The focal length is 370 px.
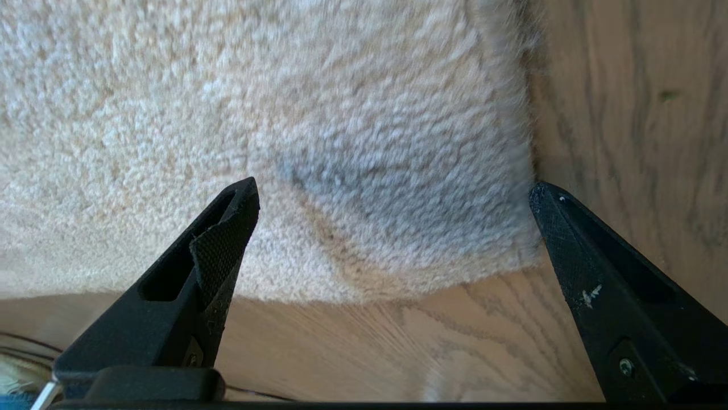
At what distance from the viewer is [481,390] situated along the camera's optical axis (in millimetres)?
381

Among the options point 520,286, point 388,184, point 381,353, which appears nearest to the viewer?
point 388,184

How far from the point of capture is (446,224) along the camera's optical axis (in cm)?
14.3

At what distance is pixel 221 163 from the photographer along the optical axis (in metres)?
0.145

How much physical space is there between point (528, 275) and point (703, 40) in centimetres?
12.3

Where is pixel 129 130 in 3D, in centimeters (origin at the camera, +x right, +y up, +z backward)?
(-9.1, 3.1, -14.2)

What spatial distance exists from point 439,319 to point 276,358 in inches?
9.71

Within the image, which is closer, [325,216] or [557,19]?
[557,19]

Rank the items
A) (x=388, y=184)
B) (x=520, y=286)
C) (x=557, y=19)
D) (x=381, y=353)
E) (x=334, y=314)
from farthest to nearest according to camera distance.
1. (x=381, y=353)
2. (x=334, y=314)
3. (x=520, y=286)
4. (x=388, y=184)
5. (x=557, y=19)

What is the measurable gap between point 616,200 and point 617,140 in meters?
0.031

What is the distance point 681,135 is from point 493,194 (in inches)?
2.20

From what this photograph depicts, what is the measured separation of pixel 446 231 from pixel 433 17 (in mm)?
79

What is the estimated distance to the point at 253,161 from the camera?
13.9 cm

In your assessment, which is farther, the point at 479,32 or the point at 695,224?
the point at 695,224

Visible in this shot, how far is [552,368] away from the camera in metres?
0.294

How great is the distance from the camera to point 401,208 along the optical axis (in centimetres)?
14.2

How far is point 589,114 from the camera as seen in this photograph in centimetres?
10.8

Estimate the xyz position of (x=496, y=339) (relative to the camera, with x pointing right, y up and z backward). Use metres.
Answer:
(0.095, -0.092, -0.265)

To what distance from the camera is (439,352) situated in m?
0.305

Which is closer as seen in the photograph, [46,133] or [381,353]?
[46,133]

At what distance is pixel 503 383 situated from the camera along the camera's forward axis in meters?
0.346

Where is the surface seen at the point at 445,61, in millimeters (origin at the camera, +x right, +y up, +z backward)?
(22, 40, -99)
